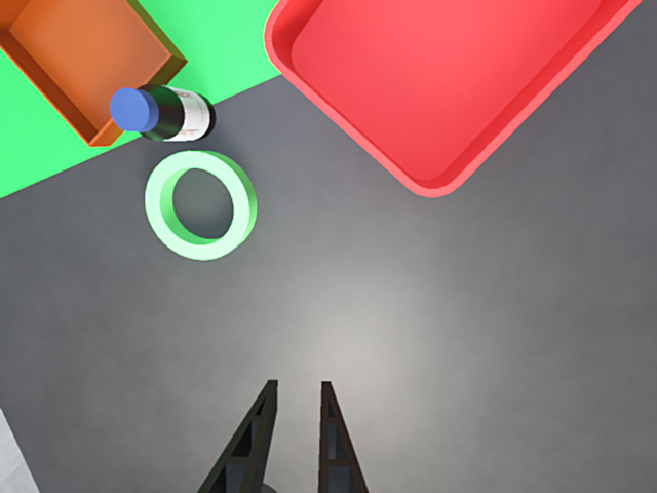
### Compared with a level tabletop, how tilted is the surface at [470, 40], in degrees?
0

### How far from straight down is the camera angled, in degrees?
17

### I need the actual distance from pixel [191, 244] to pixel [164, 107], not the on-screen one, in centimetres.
14.0

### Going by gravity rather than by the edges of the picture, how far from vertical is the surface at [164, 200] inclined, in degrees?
1

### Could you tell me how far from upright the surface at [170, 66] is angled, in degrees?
0

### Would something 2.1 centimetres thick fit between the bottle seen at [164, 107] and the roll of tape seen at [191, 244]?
No

